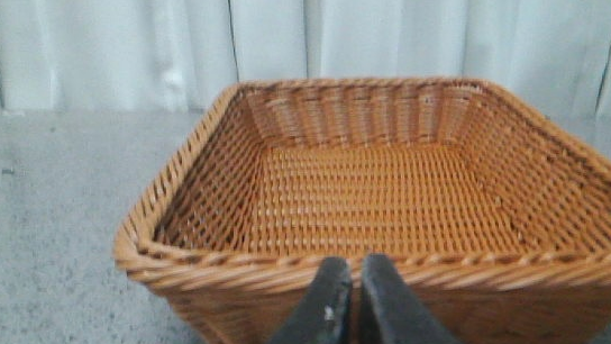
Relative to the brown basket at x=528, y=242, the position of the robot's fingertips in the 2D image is lower.
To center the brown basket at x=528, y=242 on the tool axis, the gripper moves 10.7 centimeters to the right and 8.8 centimeters down.
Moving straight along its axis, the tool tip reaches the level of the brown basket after 19.6 centimeters.
